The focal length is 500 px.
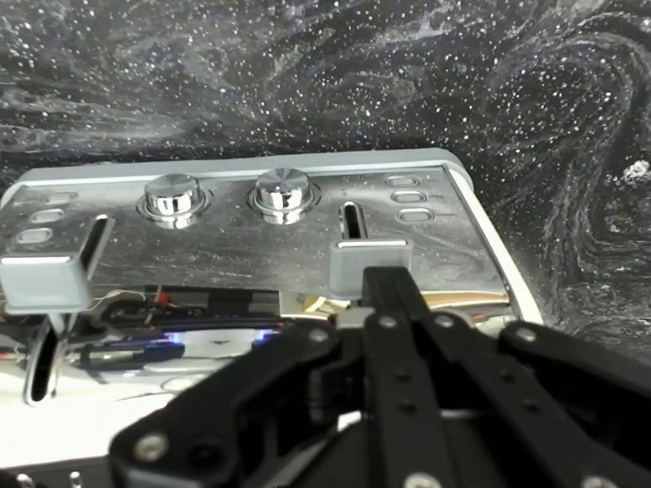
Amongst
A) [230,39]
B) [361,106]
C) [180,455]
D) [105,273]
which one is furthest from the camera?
[361,106]

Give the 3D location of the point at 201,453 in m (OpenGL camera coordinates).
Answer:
(-0.022, -0.037, -0.086)

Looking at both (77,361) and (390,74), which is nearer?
(77,361)

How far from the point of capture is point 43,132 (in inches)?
10.85

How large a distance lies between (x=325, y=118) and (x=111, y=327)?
16.7cm

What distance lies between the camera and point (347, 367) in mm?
123

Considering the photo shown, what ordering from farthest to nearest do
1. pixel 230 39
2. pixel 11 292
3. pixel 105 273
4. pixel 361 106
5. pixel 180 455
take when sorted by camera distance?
pixel 361 106
pixel 230 39
pixel 105 273
pixel 11 292
pixel 180 455

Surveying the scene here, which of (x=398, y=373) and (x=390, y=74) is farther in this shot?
(x=390, y=74)

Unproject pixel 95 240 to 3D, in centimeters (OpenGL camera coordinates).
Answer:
(-10.5, 0.1, -22.2)

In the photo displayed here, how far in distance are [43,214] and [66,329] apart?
0.281 feet

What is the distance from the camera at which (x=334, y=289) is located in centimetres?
17.8

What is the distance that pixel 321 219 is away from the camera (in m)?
0.232

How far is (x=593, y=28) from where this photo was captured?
0.901 feet

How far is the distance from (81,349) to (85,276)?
0.090 ft

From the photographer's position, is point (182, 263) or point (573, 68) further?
point (573, 68)

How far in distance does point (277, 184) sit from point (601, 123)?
20.3 cm

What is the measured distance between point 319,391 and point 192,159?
206mm

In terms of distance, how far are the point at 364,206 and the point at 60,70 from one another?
178mm

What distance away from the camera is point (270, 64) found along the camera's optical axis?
0.267 meters

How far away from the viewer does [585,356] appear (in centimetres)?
11.6

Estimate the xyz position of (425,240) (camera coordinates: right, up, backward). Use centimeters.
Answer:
(4.4, 0.2, -22.4)

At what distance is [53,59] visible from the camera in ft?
0.836

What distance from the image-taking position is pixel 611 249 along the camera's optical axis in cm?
36.1
